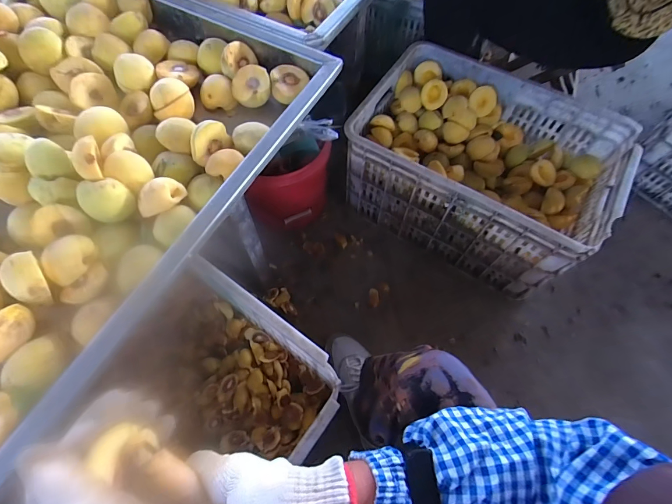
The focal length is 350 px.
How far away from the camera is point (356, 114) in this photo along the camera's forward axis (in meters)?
0.728

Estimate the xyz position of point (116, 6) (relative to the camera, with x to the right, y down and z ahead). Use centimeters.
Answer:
(-37.6, -42.2, 59.6)

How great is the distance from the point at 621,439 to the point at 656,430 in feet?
2.610

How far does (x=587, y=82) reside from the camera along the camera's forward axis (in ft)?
3.708

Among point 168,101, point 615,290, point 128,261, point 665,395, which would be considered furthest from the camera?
point 615,290

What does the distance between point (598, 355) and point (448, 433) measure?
0.777m

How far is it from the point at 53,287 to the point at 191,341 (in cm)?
30.7

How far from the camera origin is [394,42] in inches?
40.53

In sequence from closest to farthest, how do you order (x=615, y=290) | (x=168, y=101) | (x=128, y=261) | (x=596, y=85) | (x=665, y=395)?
(x=128, y=261) < (x=168, y=101) < (x=665, y=395) < (x=615, y=290) < (x=596, y=85)

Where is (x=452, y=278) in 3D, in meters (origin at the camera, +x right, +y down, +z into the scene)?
(0.284, 0.064, 0.845)

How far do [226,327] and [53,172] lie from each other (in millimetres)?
385

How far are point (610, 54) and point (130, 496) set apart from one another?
112.5cm

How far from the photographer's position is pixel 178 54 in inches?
22.38

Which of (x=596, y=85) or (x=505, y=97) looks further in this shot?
(x=596, y=85)

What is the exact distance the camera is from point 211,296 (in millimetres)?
683

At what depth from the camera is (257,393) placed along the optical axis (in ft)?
2.198

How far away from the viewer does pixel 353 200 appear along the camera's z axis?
902 millimetres

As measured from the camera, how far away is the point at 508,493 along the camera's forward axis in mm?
252

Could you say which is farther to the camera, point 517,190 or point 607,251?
point 607,251

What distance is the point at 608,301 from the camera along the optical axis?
880mm

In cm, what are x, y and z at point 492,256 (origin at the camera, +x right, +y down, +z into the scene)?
(34.9, 1.0, 77.3)

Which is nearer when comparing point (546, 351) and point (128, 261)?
point (128, 261)

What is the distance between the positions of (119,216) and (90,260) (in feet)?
0.197
